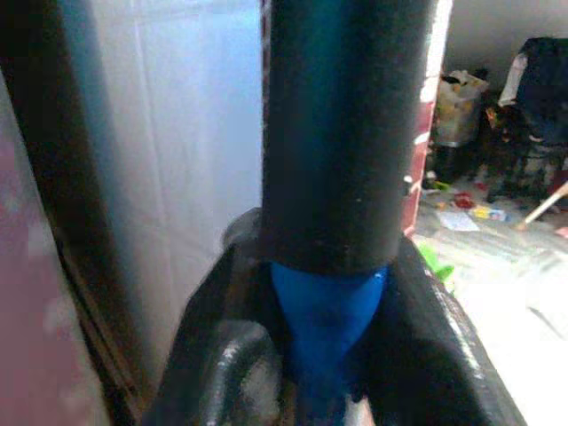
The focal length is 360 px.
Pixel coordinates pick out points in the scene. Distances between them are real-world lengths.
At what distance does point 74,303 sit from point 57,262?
0.071 metres

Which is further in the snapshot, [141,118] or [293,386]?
[141,118]

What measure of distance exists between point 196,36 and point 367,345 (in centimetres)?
28.9

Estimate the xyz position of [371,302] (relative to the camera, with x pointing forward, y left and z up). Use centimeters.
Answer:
(6.0, -1.5, -1.6)

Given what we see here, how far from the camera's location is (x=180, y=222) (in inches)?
16.21

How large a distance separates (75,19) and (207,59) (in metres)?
0.247

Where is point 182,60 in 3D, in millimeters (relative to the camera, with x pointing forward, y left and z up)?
(313, 87, 128)

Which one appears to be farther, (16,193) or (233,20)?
(16,193)

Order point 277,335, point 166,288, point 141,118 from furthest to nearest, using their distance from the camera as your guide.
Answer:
point 166,288
point 141,118
point 277,335

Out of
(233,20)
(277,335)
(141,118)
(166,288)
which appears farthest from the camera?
(166,288)

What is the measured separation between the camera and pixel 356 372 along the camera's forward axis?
0.067 m

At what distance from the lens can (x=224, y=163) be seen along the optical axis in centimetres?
31.7

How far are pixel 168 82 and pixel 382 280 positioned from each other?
332mm

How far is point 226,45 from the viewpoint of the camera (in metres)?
0.266

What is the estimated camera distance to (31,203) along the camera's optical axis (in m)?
0.420

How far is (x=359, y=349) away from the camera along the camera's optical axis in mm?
64

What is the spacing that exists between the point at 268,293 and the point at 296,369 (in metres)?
0.016

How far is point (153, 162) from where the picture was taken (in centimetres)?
41.5

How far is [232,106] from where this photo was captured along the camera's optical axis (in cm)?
28.4

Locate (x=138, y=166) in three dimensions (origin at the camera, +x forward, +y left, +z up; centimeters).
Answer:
(44.8, 17.9, 5.2)

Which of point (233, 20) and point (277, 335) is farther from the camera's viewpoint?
point (233, 20)

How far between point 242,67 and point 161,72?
0.394 ft

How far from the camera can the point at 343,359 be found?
0.065 m
